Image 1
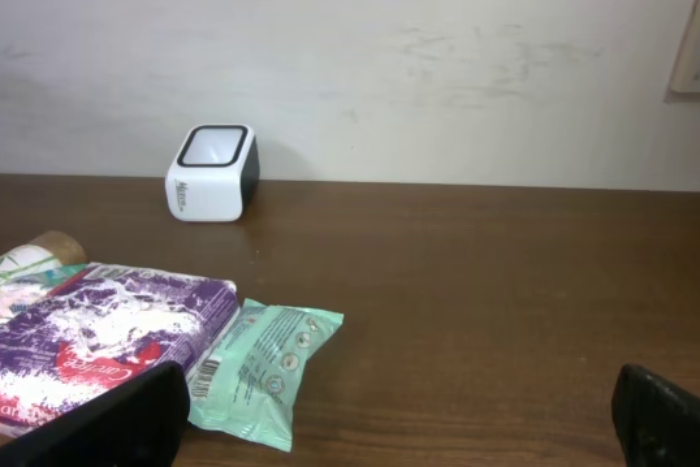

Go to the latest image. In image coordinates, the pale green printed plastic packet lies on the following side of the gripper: left.
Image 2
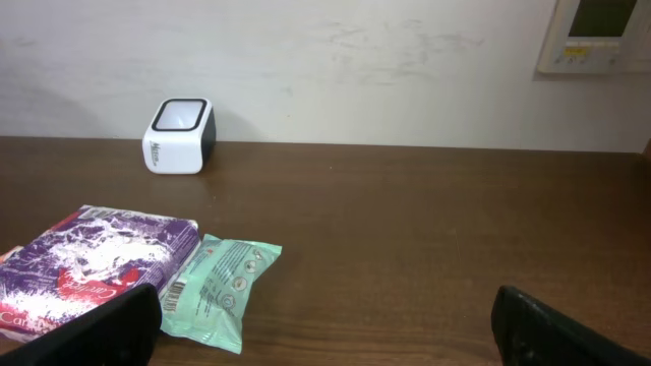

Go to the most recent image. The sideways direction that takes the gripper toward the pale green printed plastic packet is left.
